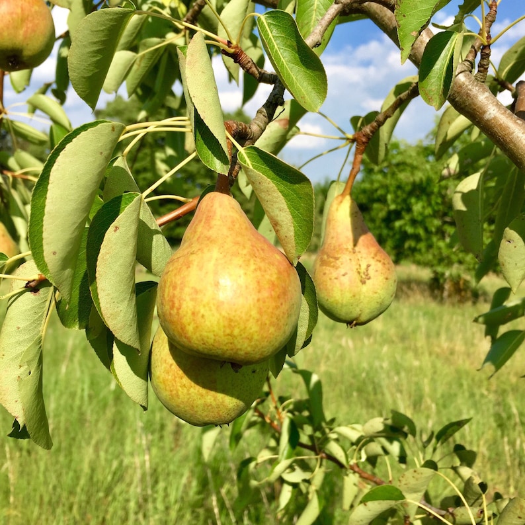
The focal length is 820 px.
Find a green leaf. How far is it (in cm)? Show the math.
Location: (68, 198)
Edges: (45, 275), (93, 121)
Size in pixels = √((93 − 45)² + (275 − 121)²) = 161 px
Real size ≈ 8.0 cm
Distance = focal length × real size ÷ size in pixels = 820 × 8.0 ÷ 161 = 40.7 cm
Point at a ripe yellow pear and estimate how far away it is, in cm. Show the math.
Location: (228, 288)
Edges: (205, 196), (246, 363)
Size in pixels = √((246 − 205)² + (363 − 196)²) = 172 px
Real size ≈ 8.7 cm
Distance = focal length × real size ÷ size in pixels = 820 × 8.7 ÷ 172 = 41.5 cm
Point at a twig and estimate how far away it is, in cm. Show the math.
Location: (373, 129)
Edges: (342, 193), (414, 82)
Size in pixels = √((414 − 342)² + (193 − 82)²) = 132 px
Real size ≈ 9.9 cm
Distance = focal length × real size ÷ size in pixels = 820 × 9.9 ÷ 132 = 61.5 cm
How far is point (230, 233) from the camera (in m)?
0.44
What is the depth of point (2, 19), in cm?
71.1
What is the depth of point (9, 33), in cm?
71.3
